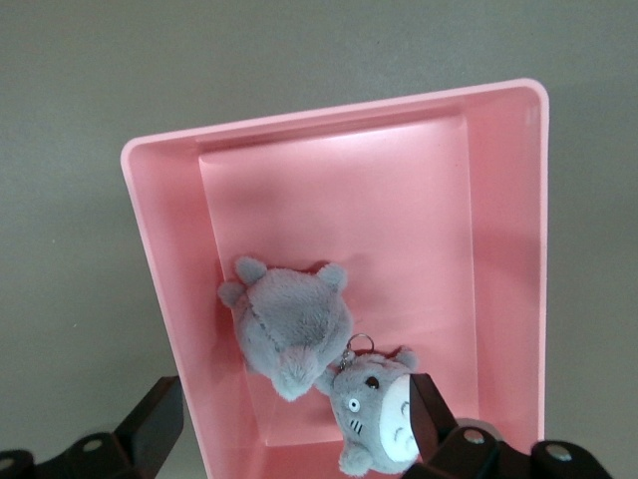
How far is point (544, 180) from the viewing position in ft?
0.713

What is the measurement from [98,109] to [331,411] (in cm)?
34.0

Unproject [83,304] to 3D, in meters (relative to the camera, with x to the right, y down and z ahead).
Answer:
(-0.220, 0.059, 0.354)

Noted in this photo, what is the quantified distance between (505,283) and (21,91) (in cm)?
40.2

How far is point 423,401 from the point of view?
12.7cm

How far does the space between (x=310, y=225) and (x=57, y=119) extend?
222 millimetres

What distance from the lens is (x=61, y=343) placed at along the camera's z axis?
366 millimetres

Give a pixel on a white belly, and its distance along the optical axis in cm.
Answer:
(384, 419), 29.8 cm

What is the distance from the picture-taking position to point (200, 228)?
1.011ft

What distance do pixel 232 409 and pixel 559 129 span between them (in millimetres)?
355

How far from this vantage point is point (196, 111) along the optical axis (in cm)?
30.5

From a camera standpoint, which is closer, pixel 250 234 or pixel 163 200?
pixel 163 200

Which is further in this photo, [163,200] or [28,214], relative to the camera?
[28,214]

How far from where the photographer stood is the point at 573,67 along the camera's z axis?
0.289 metres

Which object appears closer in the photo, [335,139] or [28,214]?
[335,139]

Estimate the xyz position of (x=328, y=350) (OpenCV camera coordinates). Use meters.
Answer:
(0.005, 0.081, 0.285)

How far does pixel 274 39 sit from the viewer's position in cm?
28.9

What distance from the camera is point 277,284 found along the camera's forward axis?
0.294 metres
